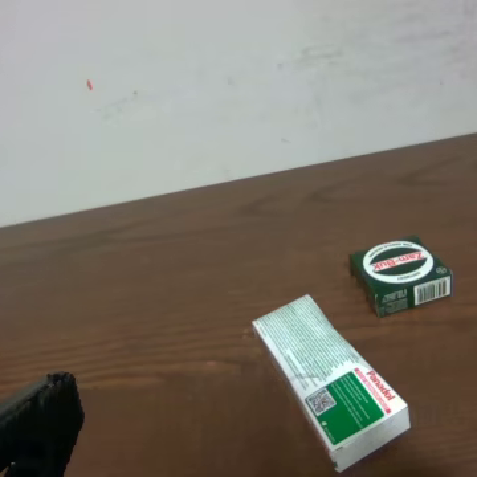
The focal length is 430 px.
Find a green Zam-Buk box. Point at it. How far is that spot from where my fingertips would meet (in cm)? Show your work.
Where the fingertips would meet: pixel (269, 391), depth ≈ 9.5 cm
Green Zam-Buk box: pixel (404, 277), depth ≈ 33.5 cm
Ahead = object depth − fingertip depth = 33.5 − 9.5 = 24.0 cm
Right of the fingertips ≈ 10.3 cm
Down from the fingertips ≈ -0.4 cm
Straight-line distance = √(ahead² + right² + down²) = √(24.0² + 10.3² + (-0.4)²) = 26.1 cm
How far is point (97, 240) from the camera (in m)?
0.547
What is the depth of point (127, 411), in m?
0.308
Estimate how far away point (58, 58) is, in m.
0.525
